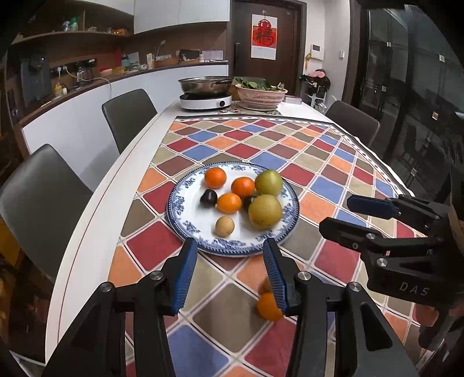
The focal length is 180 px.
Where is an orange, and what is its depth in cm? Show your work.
Location: (215, 177)
Edge pixels: (204, 177), (226, 177)
Apparent size = 226 − 204 = 22 px
True size ≈ 3.9 cm
Distance = focal length × true size ÷ apparent size = 180 × 3.9 ÷ 22 = 31.9 cm
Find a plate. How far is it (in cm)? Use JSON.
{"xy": [194, 220], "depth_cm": 26.7}
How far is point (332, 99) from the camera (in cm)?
162.9
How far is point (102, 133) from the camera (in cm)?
89.3
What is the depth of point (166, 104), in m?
1.686
